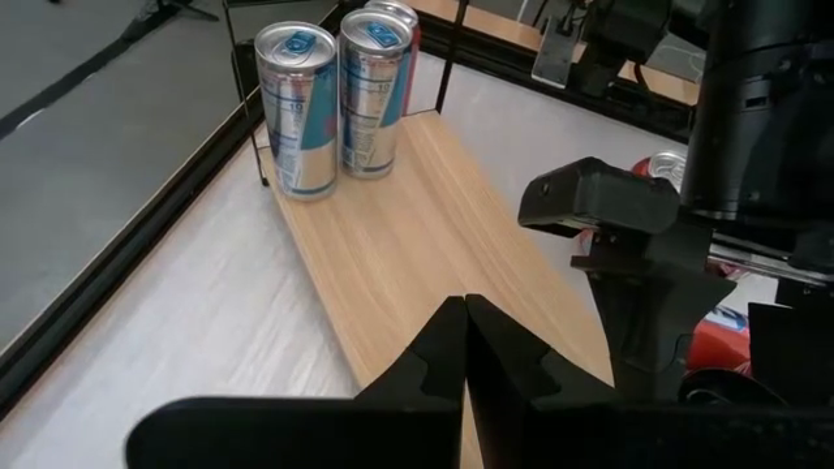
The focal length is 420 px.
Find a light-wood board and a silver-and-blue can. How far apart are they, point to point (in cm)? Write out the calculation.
Light-wood board: pixel (412, 239), depth ~ 36.9 cm
Silver-and-blue can: pixel (293, 44), depth ~ 27.2 cm
Gap in the image plane ~ 14.7 cm
Depth gap = 36.9 - 27.2 = 9.7 cm
Total distance = sqrt(gap in the image plane**2 + depth gap**2) = sqrt(14.7**2 + 9.7**2) = 17.6 cm
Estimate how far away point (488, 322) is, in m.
0.09
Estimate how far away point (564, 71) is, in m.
0.61
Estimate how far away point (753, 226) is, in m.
0.15
